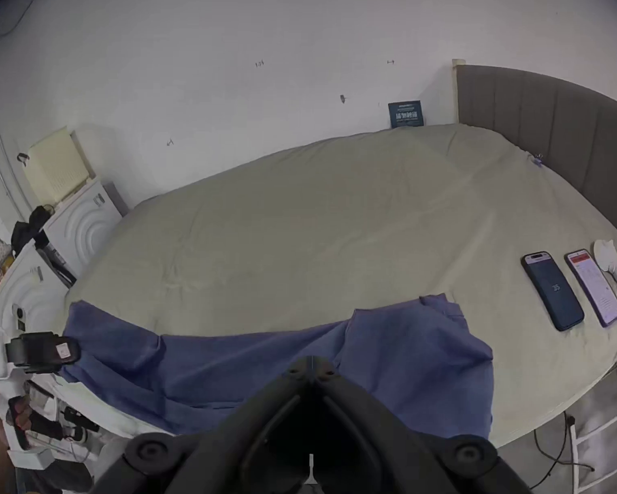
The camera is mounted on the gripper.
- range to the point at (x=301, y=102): 99.8 cm
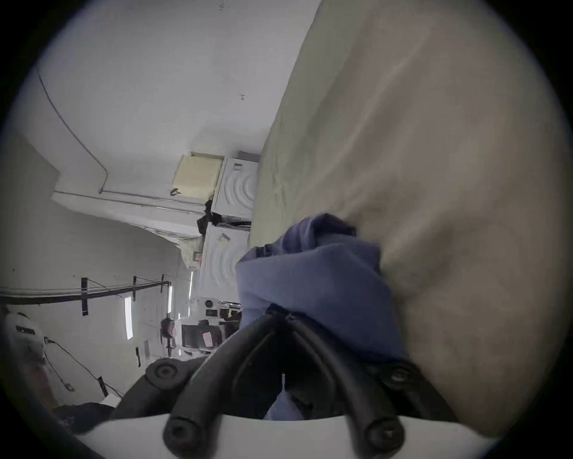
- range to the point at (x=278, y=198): 29.8 cm
